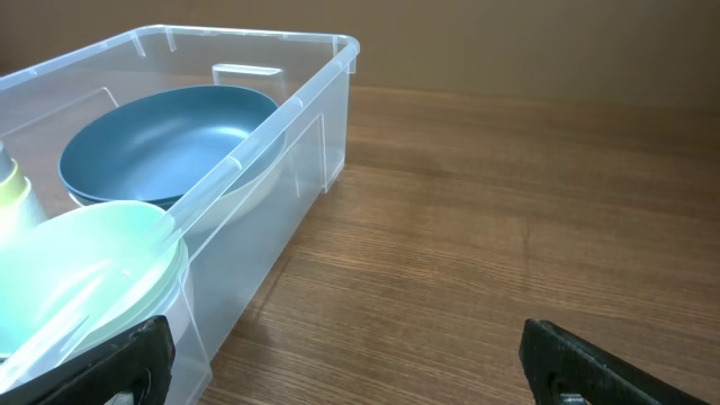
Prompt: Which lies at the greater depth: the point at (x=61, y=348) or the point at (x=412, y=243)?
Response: The point at (x=412, y=243).

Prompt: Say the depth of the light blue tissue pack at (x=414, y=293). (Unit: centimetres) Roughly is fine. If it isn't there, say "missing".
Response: missing

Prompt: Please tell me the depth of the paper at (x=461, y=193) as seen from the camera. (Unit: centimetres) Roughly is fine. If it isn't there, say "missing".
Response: missing

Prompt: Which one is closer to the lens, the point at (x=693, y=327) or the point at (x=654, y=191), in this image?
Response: The point at (x=693, y=327).

